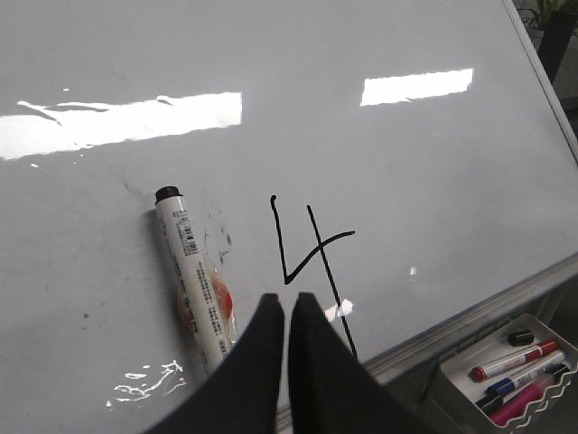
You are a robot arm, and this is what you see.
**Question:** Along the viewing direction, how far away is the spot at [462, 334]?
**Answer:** 34.9 centimeters.

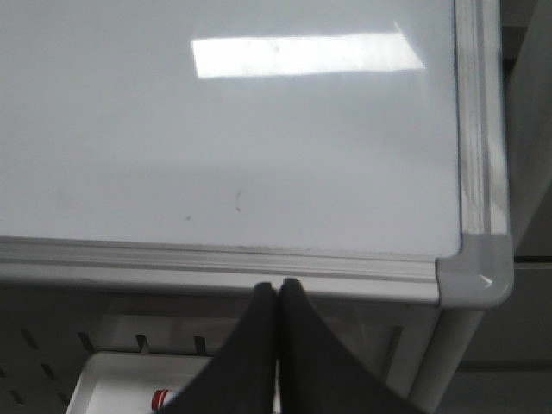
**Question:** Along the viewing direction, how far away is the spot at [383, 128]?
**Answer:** 18.6 centimeters.

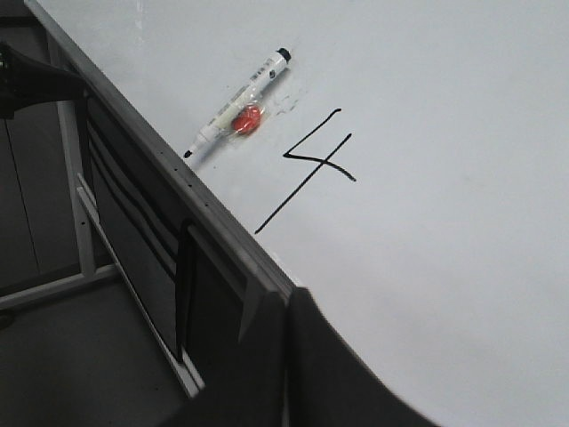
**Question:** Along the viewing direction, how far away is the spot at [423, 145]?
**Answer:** 30.5 centimeters.

